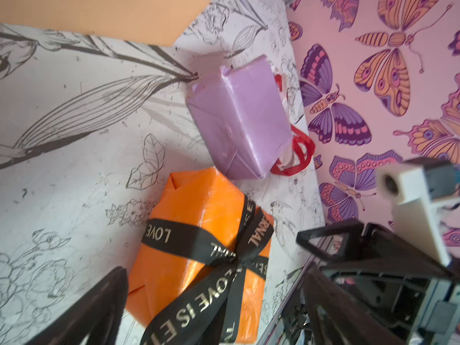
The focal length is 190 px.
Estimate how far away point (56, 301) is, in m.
0.158
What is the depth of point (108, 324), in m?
0.073
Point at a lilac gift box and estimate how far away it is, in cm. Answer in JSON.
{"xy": [233, 102], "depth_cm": 23.4}
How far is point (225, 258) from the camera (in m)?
0.177
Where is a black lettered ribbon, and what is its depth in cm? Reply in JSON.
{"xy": [198, 310], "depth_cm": 14.7}
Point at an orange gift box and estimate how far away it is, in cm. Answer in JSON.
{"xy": [181, 289], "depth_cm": 14.9}
